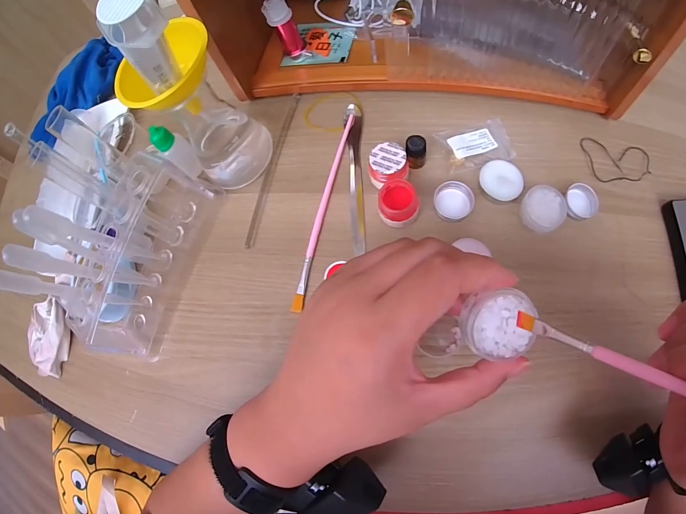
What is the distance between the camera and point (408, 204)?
24.3 cm

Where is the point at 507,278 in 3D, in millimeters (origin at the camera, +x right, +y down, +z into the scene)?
(70, 9, 140)

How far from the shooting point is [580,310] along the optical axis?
21.5cm

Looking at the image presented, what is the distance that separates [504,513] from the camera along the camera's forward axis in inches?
7.58

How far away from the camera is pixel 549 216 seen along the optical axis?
0.730 ft

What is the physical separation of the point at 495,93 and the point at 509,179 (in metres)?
0.087

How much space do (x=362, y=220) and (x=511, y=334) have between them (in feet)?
0.492

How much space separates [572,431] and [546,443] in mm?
22

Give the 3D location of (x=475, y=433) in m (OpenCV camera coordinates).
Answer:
(0.089, 0.126, 0.213)

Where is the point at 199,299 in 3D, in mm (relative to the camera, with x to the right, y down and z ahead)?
(-120, 34, 275)

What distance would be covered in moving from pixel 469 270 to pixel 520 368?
5.4 centimetres

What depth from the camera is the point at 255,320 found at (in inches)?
10.33

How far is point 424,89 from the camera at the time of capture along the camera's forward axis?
0.904 feet

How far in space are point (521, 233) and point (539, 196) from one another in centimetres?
3.2

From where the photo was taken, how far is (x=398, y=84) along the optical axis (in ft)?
0.904

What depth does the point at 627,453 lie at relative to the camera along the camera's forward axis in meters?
0.142

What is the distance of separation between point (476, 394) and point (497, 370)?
0.55 inches

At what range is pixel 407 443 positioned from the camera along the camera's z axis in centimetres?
22.2
